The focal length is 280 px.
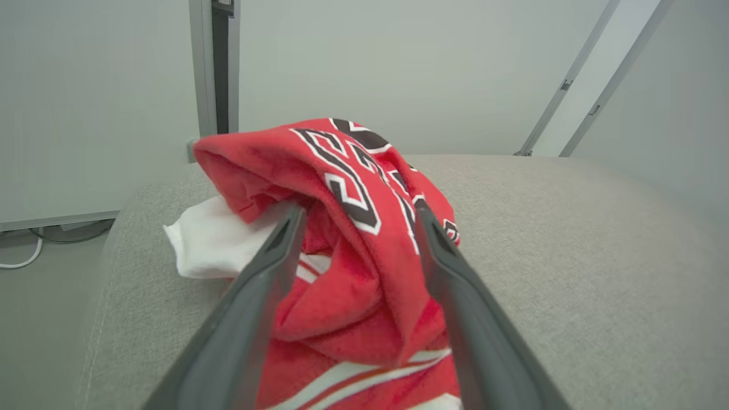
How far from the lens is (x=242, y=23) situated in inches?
18.23

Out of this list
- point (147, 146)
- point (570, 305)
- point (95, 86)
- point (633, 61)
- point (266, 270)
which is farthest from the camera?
point (633, 61)

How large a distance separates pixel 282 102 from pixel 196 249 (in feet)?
1.600

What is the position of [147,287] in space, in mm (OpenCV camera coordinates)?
(-149, 58, 191)

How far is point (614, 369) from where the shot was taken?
19.8 cm

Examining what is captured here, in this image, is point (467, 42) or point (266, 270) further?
point (467, 42)

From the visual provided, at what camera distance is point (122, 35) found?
406 millimetres

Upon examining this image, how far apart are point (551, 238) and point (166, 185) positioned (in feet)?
1.440

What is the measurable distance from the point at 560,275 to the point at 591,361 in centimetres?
9.4

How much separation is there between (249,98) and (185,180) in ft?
1.036

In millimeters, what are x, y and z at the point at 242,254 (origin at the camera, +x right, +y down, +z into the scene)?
(-63, 27, 147)

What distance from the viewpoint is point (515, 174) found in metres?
0.468

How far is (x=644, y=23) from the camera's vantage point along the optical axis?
728 mm

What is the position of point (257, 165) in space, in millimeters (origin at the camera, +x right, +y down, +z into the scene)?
(-47, -17, 126)

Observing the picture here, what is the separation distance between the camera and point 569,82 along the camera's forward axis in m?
0.922

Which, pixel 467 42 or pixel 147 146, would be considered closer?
pixel 147 146

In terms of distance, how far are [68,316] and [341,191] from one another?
0.646 m

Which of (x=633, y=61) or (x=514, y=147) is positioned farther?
(x=514, y=147)

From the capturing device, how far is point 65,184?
494 mm

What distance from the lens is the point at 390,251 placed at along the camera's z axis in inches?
4.51

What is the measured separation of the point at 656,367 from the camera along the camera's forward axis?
20.8cm

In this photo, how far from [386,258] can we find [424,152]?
31.29 inches

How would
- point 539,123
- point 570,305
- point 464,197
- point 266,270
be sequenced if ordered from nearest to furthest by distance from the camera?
point 266,270
point 570,305
point 464,197
point 539,123
